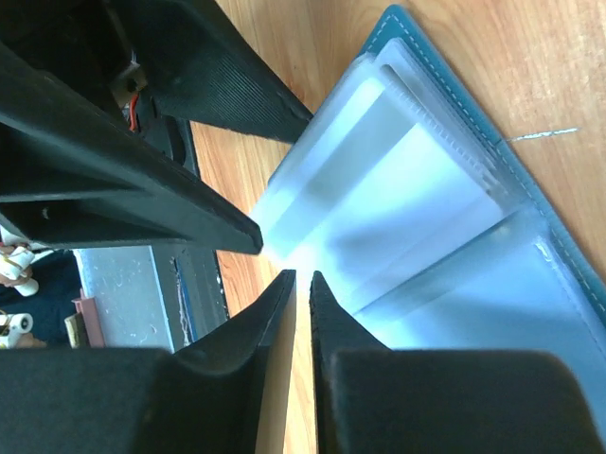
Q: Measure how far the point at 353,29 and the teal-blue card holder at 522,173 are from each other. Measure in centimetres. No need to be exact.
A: 8 cm.
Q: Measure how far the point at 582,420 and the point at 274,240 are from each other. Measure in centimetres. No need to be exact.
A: 14 cm.
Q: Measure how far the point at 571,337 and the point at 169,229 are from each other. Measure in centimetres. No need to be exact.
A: 12 cm.
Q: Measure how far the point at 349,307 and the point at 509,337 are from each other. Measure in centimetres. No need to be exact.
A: 6 cm.
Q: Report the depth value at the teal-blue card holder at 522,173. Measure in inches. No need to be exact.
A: 4 in.
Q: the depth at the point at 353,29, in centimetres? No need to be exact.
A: 15 cm.
